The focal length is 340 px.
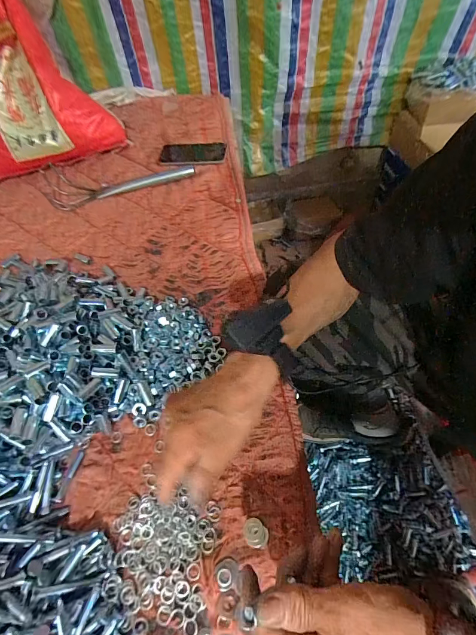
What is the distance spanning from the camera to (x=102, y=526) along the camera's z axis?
0.363 metres

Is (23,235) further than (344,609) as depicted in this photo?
Yes

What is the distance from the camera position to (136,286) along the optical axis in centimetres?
55.9

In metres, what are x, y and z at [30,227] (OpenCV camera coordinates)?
(-0.394, -0.171, 0.641)

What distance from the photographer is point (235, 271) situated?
56.8cm

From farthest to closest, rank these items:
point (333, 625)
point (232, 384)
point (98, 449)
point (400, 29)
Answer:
point (400, 29), point (98, 449), point (232, 384), point (333, 625)

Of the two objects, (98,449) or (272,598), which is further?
(98,449)

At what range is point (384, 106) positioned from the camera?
1.027 metres

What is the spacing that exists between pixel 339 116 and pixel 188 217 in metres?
0.684

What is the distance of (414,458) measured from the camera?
2.316ft

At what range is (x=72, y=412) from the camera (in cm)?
40.5

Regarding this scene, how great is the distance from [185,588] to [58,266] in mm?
497

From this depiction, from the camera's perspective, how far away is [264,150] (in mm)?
1040

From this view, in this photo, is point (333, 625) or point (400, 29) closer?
point (333, 625)

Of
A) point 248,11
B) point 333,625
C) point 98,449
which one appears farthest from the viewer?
point 248,11

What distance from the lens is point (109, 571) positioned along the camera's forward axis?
33.3cm

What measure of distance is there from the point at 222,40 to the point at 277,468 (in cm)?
89.3

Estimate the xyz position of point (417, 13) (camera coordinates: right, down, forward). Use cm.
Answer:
(45.8, -77.5, 85.9)

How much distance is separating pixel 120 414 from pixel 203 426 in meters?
0.186

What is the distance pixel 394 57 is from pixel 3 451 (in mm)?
1237

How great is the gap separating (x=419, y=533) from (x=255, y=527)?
490 millimetres

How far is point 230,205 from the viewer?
2.196ft

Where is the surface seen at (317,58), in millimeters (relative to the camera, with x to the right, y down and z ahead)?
(203, -661, 859)
